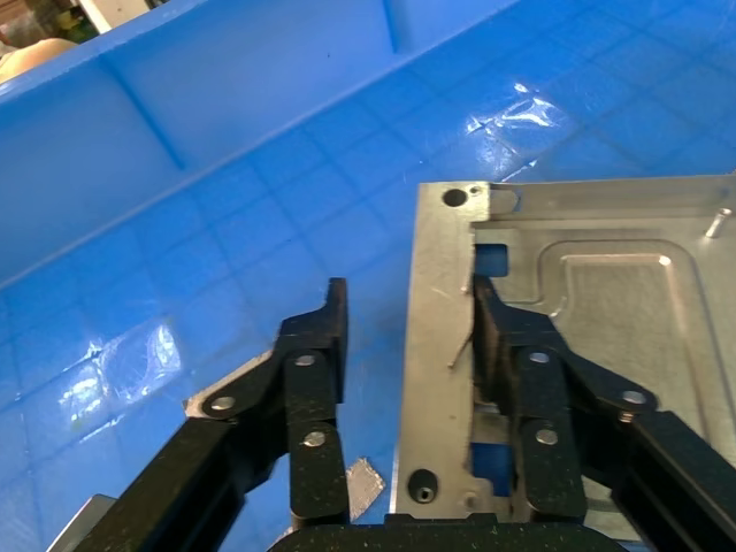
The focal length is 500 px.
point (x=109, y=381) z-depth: 230 mm
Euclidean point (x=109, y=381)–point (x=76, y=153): 114 mm
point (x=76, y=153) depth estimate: 249 mm
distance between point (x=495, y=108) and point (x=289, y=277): 146 mm
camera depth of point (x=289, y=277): 240 mm
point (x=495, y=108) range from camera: 274 mm
